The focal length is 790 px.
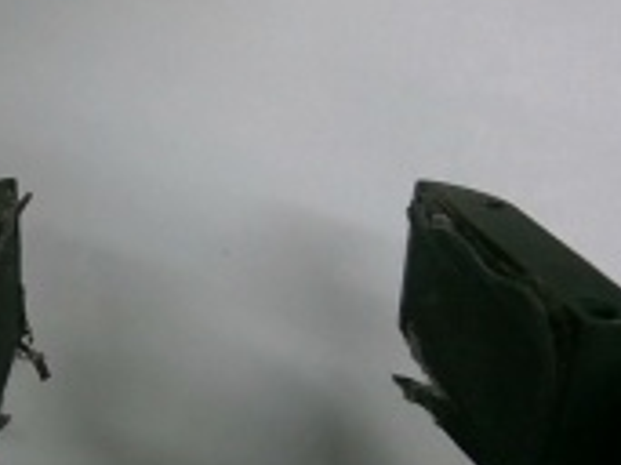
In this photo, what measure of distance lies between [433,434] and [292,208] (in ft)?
0.138

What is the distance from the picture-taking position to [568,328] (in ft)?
0.249

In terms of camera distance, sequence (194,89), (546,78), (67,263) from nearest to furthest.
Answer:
(67,263) → (194,89) → (546,78)

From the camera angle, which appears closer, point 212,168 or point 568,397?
point 568,397

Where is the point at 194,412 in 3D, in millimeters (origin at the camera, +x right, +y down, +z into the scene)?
(-18, 27, 117)

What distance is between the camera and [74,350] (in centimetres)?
11.7

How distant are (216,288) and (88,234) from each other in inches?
0.90

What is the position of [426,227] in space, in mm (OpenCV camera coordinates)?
(13, -1, 98)

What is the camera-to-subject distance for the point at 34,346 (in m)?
0.115

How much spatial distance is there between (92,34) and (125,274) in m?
0.052

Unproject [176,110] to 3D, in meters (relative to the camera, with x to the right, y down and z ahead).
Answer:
(-0.025, -0.022, 0.143)

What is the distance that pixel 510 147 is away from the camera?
0.515 feet

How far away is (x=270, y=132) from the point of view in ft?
0.478

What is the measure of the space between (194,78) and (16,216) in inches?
2.68

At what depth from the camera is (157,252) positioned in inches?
5.04

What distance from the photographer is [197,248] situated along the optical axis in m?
0.130

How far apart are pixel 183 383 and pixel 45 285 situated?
27 millimetres

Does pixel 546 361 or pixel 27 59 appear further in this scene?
pixel 27 59

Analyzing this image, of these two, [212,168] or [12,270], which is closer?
[12,270]

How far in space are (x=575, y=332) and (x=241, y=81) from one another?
91 mm

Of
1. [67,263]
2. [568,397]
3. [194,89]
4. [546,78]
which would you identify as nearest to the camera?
[568,397]

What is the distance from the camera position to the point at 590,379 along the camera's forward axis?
0.249 ft

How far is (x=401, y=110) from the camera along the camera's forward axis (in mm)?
156
